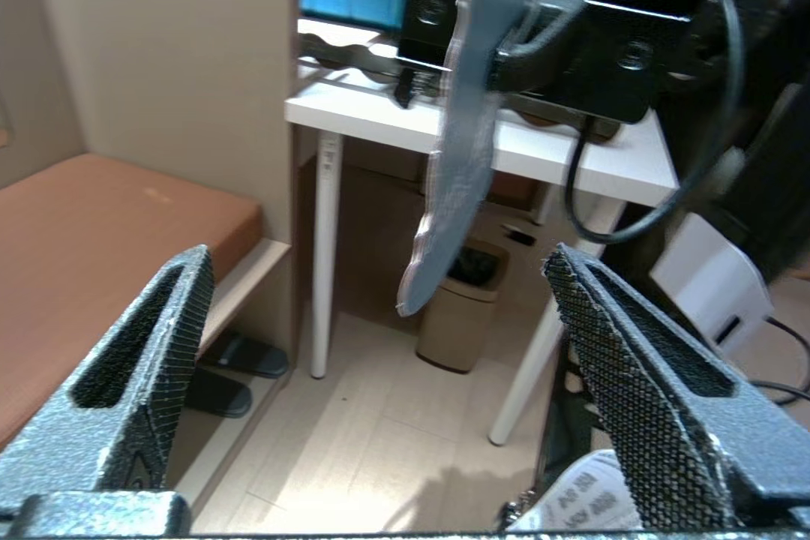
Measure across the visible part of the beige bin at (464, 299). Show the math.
True span ≈ 34.8 cm
Edges: (442, 367), (484, 242)
Span in the image = √((484 − 442)² + (367 − 242)²) = 132 px
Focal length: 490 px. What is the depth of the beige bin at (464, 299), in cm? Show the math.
Distance = focal length × true span / span in the image = 490 × 34.8 / 132 = 129.2 cm
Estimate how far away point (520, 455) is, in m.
1.143
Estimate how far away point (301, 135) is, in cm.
87.5
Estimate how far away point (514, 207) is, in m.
1.934
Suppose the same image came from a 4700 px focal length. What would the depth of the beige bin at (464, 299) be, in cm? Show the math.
Distance = focal length × true span / span in the image = 4700 × 34.8 / 132 = 1239.1 cm
